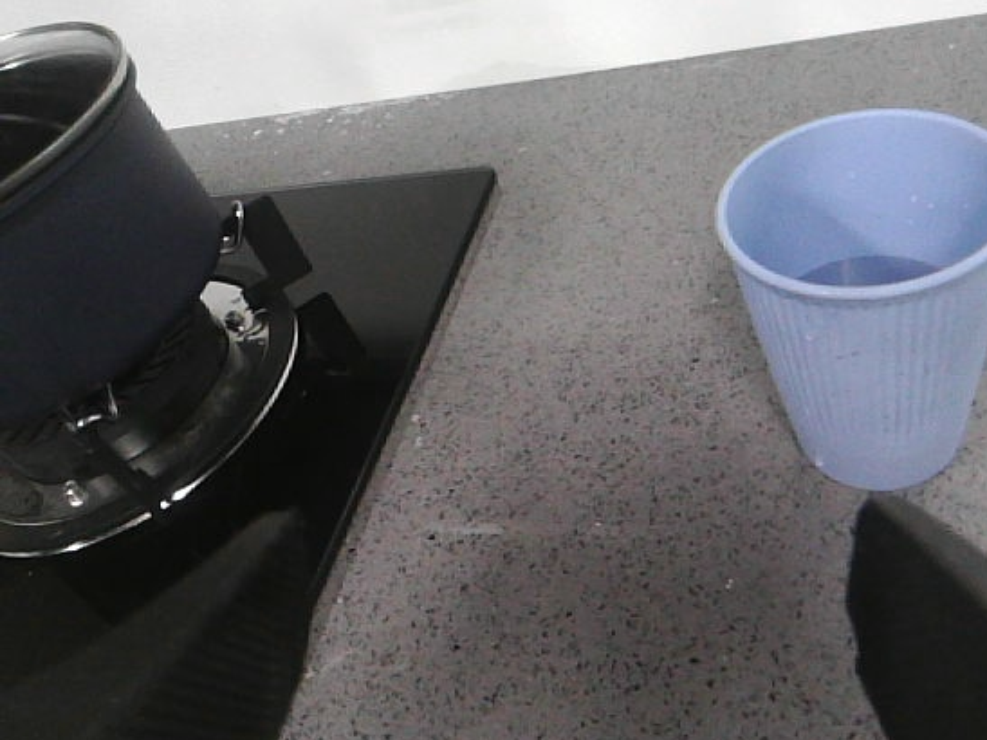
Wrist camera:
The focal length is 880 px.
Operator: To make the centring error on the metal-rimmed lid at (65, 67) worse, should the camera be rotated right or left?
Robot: right
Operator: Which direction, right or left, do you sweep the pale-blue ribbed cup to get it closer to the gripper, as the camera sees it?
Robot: left
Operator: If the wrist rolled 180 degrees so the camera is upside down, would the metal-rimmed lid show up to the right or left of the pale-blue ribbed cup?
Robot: right
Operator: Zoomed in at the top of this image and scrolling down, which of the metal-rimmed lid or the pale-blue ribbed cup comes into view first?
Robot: the metal-rimmed lid
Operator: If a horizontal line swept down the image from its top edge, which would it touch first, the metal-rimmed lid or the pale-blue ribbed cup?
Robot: the metal-rimmed lid
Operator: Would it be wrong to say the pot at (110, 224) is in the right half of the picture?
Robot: yes
